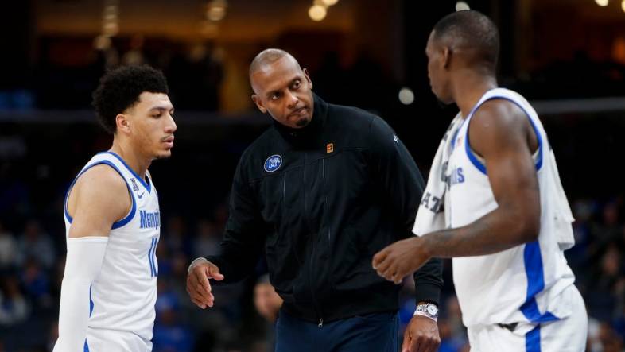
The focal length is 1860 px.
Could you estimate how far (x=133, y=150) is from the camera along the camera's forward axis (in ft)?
28.9

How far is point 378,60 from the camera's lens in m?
40.5

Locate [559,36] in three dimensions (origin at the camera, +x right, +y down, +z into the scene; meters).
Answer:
(5.52, -3.13, 41.50)

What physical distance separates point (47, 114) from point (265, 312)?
997 inches

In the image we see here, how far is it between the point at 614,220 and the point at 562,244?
77.8ft

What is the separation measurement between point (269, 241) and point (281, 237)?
0.27 meters

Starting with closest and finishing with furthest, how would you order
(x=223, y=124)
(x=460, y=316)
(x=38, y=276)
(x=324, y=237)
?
(x=324, y=237), (x=460, y=316), (x=38, y=276), (x=223, y=124)

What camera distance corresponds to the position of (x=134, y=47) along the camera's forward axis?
4519 centimetres

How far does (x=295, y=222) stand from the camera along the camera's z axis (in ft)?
29.0

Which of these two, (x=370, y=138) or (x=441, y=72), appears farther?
(x=370, y=138)

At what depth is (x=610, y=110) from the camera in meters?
36.8

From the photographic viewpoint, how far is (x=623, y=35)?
4203 cm

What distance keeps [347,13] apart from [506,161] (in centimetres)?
3945

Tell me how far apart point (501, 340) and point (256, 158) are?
8.68ft

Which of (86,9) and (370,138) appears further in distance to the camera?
(86,9)

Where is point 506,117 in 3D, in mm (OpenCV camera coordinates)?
(684, -205, 6563)

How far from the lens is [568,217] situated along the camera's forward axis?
7004 mm

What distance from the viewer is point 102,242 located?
26.4ft

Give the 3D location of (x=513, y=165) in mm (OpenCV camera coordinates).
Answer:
(694, -36, 6418)

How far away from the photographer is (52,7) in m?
45.2

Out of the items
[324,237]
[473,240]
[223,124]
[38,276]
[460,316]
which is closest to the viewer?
[473,240]

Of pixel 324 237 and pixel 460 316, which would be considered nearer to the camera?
pixel 324 237

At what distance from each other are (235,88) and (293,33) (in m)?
2.84
